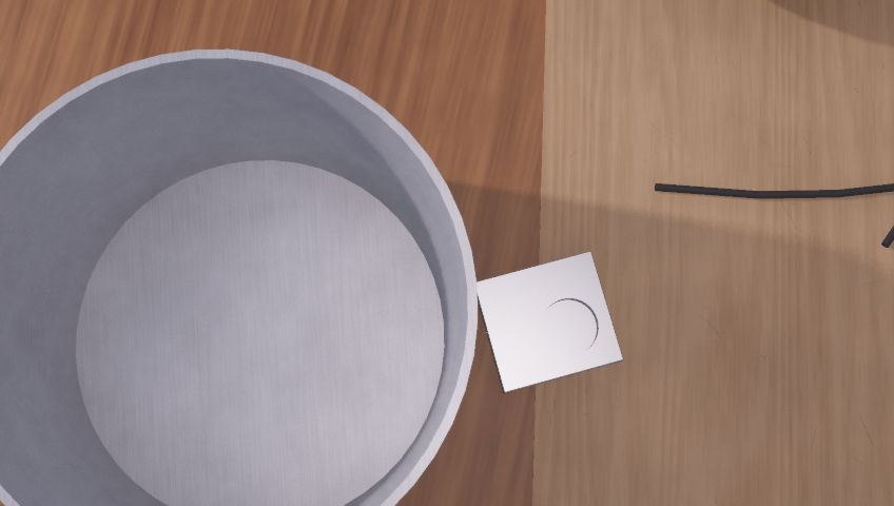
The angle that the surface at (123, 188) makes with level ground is 85 degrees.
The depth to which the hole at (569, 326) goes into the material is 0.7 cm.
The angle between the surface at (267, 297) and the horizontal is 0 degrees.
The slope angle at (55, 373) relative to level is 85 degrees.
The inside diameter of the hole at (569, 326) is 2.8 cm.
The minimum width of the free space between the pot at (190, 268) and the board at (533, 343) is 1.4 cm.
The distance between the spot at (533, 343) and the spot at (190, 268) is 17.5 cm.
